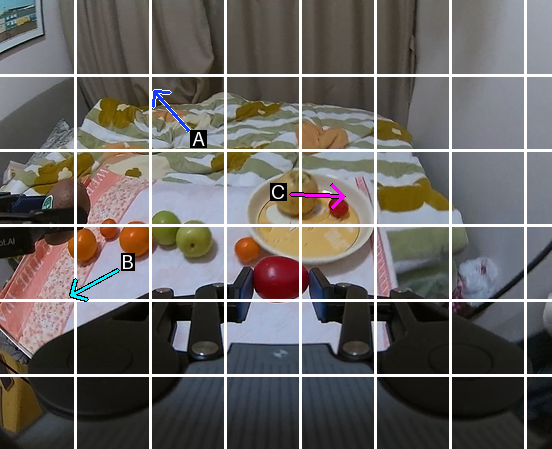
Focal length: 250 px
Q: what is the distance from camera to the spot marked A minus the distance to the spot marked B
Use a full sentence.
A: Depth-wise, the spot marked A exceeds the spot marked B by 100.5 cm.
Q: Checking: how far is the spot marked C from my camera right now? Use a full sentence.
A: Measured from the camera, the spot marked C is 44.5 cm away.
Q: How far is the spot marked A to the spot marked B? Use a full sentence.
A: The actual distance between the spot marked A and the spot marked B is close to 139.2 cm.
